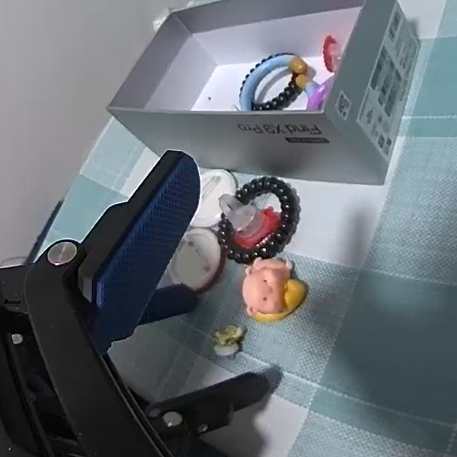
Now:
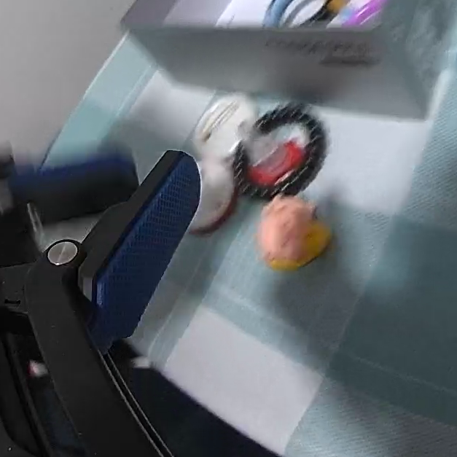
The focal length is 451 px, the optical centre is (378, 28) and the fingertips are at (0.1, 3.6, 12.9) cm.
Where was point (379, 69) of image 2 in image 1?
[338, 143]
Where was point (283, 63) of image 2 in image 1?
[255, 141]
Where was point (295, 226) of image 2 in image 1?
[275, 283]
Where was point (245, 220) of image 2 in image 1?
[231, 281]
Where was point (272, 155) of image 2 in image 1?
[252, 222]
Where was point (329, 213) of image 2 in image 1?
[304, 270]
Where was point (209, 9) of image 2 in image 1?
[187, 90]
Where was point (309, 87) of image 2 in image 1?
[279, 161]
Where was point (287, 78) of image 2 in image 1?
[259, 154]
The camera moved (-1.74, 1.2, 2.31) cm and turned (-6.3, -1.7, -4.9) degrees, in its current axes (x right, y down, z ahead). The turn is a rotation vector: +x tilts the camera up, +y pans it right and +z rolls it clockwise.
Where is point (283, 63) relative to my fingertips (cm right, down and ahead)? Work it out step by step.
Match in image 1: (255, 141)
Lens distortion: too large to triangulate
Depth: about 19.8 cm
Right of the camera = (x - centre x) * depth / focal length = (283 - 378) * 19.8 / 451 = -4.2 cm
Down from the camera = (y - centre y) * depth / focal length = (63 - 28) * 19.8 / 451 = 1.5 cm
Offset = (right, down, depth) - fingertips = (-4.2, 1.5, 19.8) - (0.1, 3.6, 12.9) = (-4.3, -2.1, 6.9) cm
Would the fingertips close on that exact spot? no
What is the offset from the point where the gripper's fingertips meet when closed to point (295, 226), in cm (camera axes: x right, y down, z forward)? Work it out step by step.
Match in image 1: (275, 283)
Lens distortion: too large to triangulate
Depth: about 16.2 cm
Right of the camera: about -3.2 cm
Down from the camera: about 7.8 cm
Offset = (right, down, depth) - fingertips = (-3.2, 7.8, 16.2) - (0.1, 3.6, 12.9) = (-3.3, 4.2, 3.3) cm
Would the fingertips close on that exact spot? no
